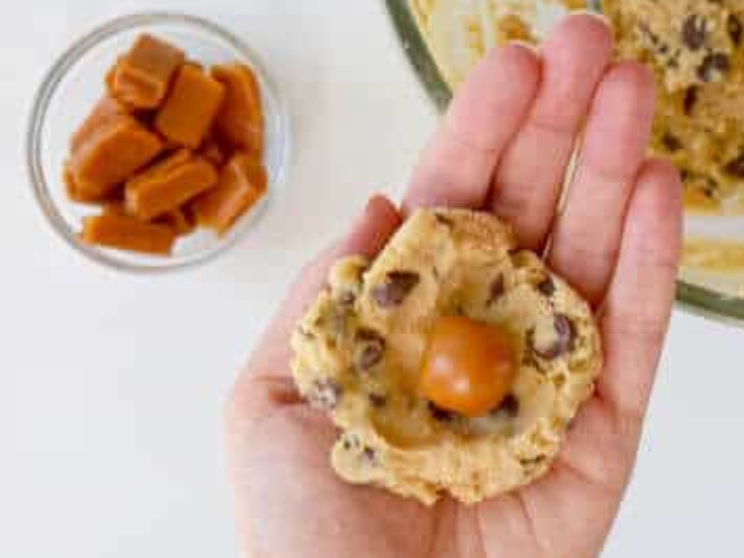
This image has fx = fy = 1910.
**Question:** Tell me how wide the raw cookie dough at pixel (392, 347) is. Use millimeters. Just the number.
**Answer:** 74

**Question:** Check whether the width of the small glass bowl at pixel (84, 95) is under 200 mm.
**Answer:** Yes.

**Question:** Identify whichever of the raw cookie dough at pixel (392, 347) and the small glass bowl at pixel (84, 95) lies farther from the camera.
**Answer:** small glass bowl

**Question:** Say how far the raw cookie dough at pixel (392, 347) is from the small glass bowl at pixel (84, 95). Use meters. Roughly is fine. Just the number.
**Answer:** 0.15

